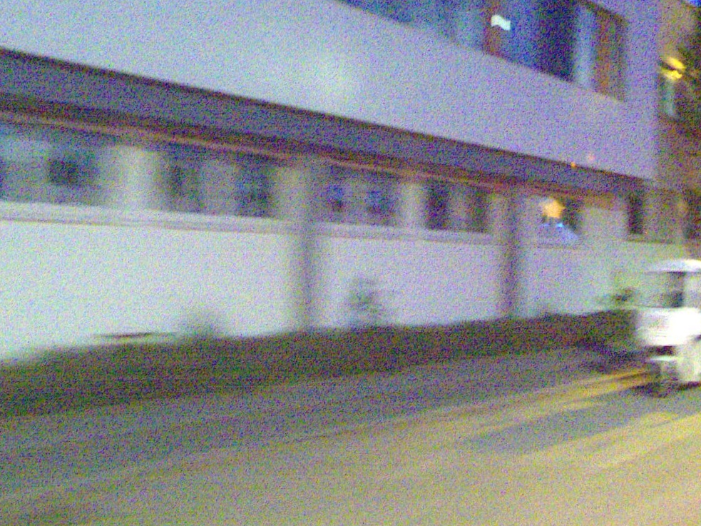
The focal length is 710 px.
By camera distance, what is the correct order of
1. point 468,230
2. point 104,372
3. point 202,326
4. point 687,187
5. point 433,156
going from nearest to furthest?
point 104,372 < point 202,326 < point 433,156 < point 468,230 < point 687,187

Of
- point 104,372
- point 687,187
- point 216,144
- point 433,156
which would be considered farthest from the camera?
point 687,187

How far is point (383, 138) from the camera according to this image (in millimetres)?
11231

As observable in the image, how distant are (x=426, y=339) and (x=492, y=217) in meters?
5.27

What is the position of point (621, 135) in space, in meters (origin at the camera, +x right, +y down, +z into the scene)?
(6.03, -2.75, 16.51)

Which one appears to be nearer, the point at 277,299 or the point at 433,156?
the point at 277,299

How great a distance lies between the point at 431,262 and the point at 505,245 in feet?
7.91

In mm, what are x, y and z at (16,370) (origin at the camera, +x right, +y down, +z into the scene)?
(-3479, 1085, 7098)

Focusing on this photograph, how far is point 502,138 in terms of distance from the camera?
1328 centimetres

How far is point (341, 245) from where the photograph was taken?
11.7 m

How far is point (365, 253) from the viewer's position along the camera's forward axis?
12.1 metres

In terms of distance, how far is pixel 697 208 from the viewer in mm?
22664

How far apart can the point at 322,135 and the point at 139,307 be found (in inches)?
140

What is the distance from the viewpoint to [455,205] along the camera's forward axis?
14.0 m

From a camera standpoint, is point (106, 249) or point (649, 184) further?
point (649, 184)

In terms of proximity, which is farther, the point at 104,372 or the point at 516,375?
the point at 516,375

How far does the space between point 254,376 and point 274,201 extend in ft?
13.5

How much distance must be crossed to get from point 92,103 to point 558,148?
32.1 ft

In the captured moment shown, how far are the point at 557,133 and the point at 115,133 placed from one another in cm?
915

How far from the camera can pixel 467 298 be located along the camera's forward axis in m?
14.2

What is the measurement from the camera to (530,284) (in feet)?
51.7

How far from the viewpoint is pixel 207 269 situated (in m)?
9.88

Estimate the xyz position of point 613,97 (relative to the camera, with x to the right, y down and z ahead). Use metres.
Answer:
(5.77, -3.52, 16.24)
